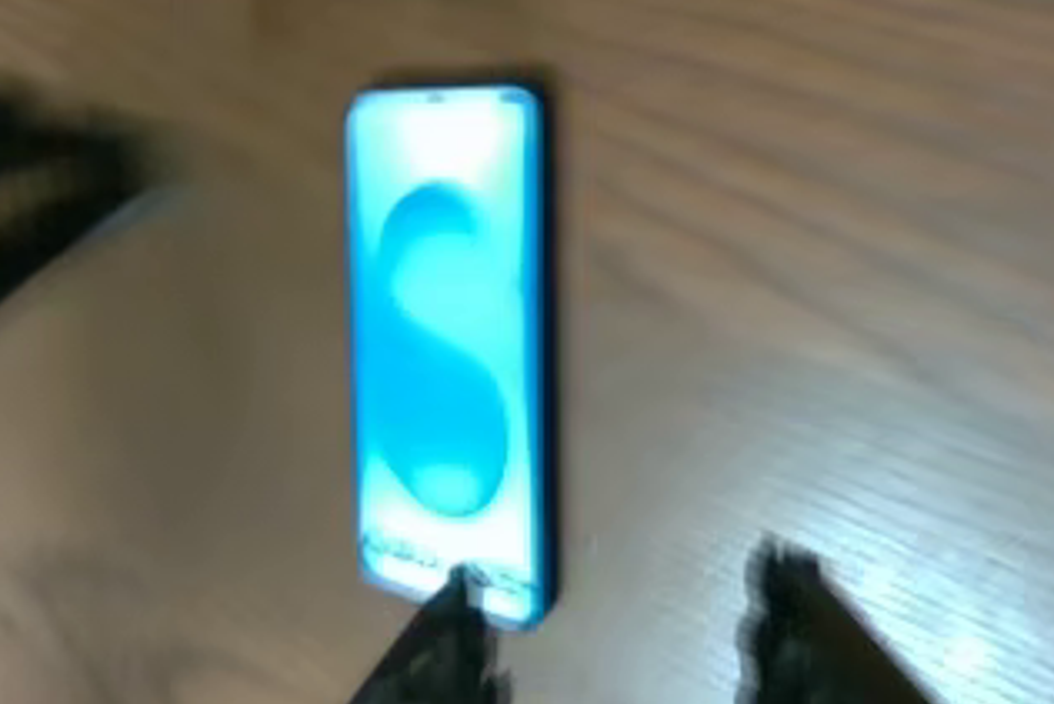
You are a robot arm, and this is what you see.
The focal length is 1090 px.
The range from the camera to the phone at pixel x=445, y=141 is 31.4 centimetres.
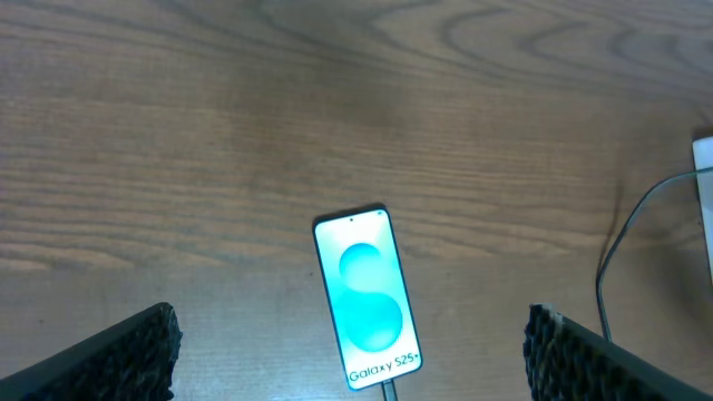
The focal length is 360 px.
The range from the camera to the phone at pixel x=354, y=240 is 33.9 centimetres.
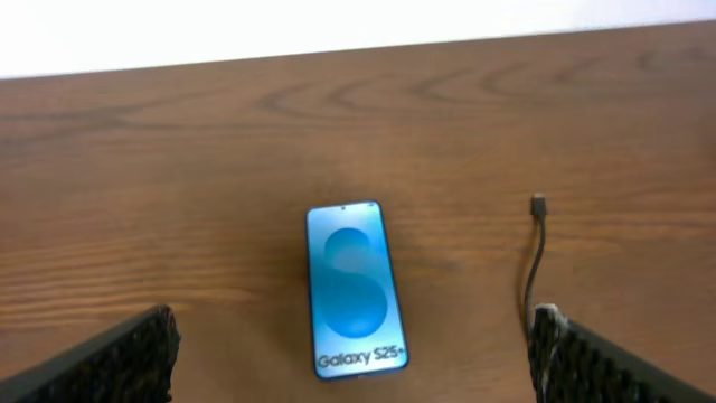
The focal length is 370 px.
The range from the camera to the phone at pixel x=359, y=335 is 29.4 centimetres.
